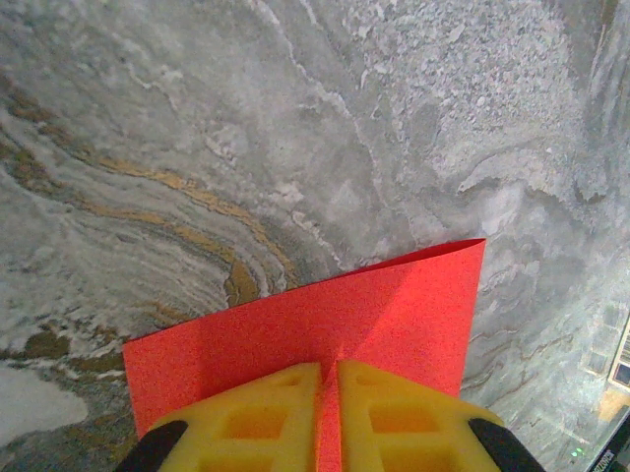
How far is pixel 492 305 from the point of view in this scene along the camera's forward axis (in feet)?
0.458

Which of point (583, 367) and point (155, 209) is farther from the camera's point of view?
point (583, 367)

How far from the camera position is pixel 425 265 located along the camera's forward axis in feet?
0.345

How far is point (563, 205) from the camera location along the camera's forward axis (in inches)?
6.09

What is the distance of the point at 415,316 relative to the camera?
108 millimetres

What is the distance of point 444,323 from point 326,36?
0.287 feet

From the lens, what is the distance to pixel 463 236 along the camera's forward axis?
0.116 m

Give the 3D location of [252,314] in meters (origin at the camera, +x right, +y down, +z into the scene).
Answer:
(-0.013, 0.015, 0.076)

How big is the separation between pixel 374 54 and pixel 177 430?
0.078m

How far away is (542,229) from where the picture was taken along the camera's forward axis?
148 millimetres

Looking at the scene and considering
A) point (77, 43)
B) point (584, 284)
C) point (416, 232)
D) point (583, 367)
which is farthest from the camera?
point (583, 367)

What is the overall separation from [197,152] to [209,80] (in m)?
0.011

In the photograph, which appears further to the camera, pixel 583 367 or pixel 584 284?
pixel 583 367

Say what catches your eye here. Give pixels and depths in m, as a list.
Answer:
- paper (374,306): 0.097 m

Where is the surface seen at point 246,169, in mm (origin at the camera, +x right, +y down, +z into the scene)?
(-13, -12, 68)

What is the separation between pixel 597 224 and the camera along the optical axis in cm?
18.4

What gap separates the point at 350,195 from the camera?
0.277 ft

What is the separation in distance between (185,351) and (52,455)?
0.025 metres
